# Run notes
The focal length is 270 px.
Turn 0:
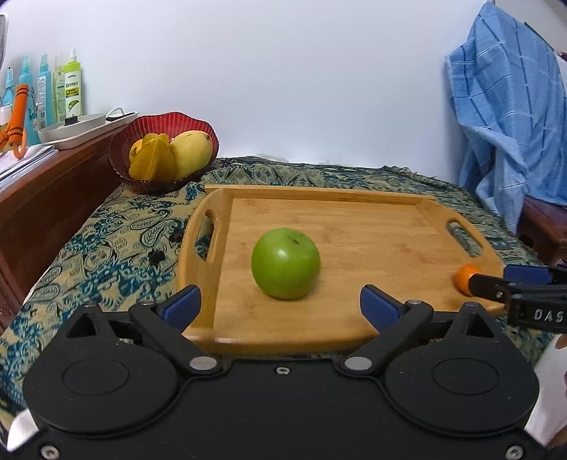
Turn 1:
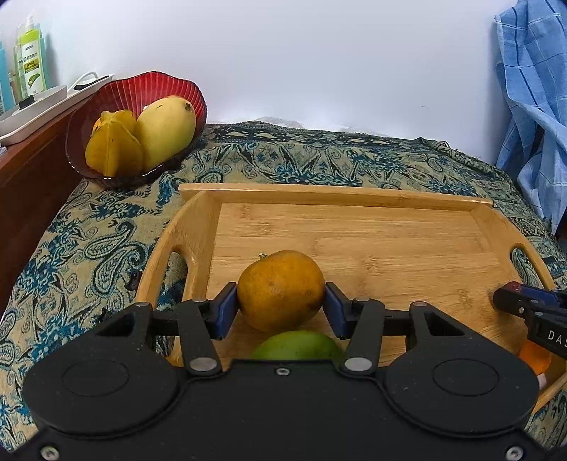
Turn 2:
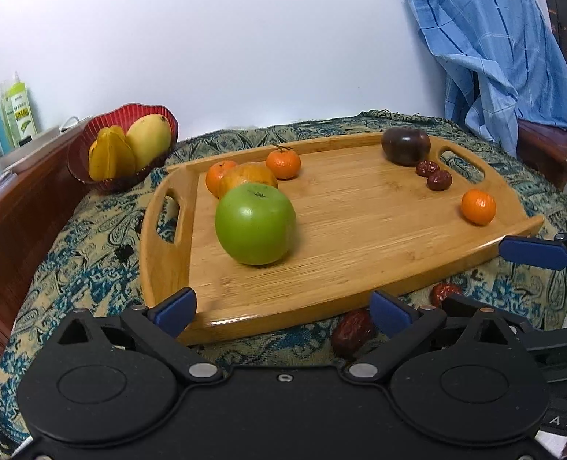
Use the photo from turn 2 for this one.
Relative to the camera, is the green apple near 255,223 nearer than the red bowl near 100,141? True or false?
true
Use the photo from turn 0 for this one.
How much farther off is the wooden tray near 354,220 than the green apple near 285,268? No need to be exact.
Approximately 16 cm.
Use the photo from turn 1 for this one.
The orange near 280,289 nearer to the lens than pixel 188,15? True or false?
true
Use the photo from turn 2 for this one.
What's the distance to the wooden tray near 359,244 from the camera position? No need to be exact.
The camera is 22 cm from the wooden tray near 359,244.
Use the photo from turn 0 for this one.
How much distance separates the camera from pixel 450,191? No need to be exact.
Approximately 56 cm.
